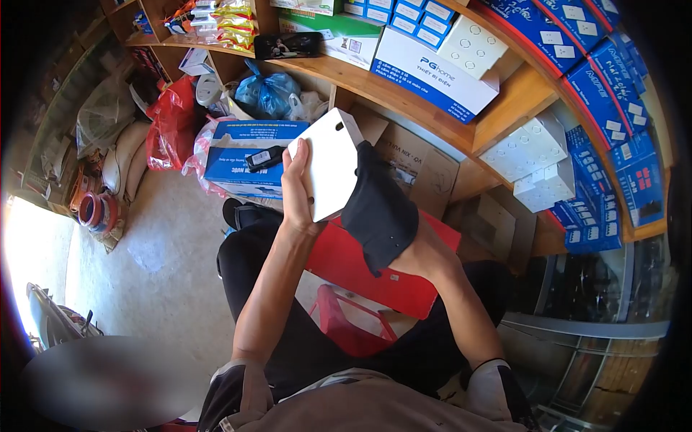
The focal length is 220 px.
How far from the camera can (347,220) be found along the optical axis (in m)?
0.264

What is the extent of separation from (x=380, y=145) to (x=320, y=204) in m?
0.563

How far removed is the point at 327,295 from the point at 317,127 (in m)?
0.692

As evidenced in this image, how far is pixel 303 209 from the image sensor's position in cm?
30.5

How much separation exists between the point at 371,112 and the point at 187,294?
4.084 feet

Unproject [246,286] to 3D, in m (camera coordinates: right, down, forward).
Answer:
(-0.174, 0.121, 0.341)

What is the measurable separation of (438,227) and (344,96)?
581mm

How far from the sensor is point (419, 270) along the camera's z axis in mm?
259

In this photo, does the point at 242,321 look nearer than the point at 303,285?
Yes

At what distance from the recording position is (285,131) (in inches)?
23.98

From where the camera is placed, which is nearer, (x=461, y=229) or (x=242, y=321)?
(x=242, y=321)

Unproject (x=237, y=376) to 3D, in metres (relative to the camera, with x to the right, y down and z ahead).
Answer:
(-0.149, 0.216, 0.214)

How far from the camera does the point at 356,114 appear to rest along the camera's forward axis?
0.760 metres

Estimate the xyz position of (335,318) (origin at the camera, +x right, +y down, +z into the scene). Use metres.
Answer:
(-0.034, 0.292, 0.593)

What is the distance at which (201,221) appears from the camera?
39.44 inches

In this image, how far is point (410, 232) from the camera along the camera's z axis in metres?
0.245

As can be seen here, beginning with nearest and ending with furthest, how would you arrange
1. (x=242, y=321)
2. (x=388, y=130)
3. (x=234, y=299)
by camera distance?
1. (x=242, y=321)
2. (x=234, y=299)
3. (x=388, y=130)

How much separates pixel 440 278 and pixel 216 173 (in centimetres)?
64.1

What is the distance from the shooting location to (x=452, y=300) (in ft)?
0.884

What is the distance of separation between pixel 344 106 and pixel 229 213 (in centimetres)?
61.5

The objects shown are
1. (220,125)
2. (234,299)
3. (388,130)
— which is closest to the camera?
(234,299)

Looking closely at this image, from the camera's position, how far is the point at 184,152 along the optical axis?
2.739 feet

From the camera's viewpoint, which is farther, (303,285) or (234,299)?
(303,285)
